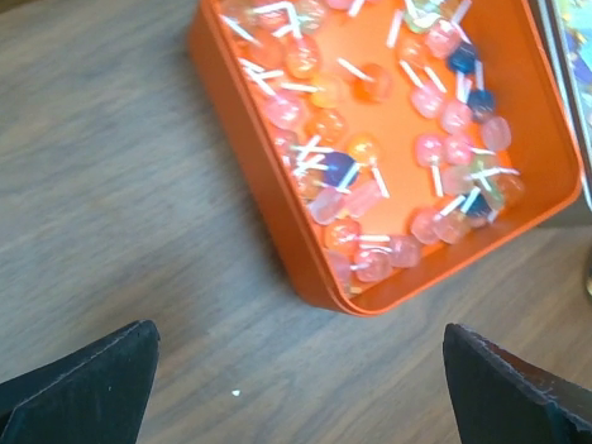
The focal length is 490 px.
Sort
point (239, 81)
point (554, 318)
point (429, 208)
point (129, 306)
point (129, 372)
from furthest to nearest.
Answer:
point (554, 318)
point (429, 208)
point (129, 306)
point (239, 81)
point (129, 372)

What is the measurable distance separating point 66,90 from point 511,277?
0.300 meters

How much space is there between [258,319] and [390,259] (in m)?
0.087

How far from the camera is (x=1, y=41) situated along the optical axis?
24.6 cm

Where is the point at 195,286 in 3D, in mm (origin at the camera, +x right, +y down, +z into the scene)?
(-54, 35, 267)

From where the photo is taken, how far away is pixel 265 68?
281 mm

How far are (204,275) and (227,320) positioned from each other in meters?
0.028

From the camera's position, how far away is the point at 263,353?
0.277 m

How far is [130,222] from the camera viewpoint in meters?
0.259

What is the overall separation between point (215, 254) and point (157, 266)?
3.1 centimetres

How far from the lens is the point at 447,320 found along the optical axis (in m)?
0.320

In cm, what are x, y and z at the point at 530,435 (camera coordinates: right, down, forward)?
(4.2, 3.8, 8.4)

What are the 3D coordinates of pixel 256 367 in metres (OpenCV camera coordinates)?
(-0.022, 0.082, 0.275)

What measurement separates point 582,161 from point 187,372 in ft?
0.878

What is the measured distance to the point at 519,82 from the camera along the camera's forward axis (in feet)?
1.024

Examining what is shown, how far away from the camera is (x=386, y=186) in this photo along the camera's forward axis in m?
0.308

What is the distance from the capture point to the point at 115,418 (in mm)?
118

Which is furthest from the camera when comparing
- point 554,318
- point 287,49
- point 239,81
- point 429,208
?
point 554,318

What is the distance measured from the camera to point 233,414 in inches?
10.58

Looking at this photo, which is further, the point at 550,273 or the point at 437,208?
the point at 550,273

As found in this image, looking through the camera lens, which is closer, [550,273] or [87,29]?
[87,29]

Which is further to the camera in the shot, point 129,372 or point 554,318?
point 554,318

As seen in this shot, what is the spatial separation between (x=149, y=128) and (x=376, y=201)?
136 mm
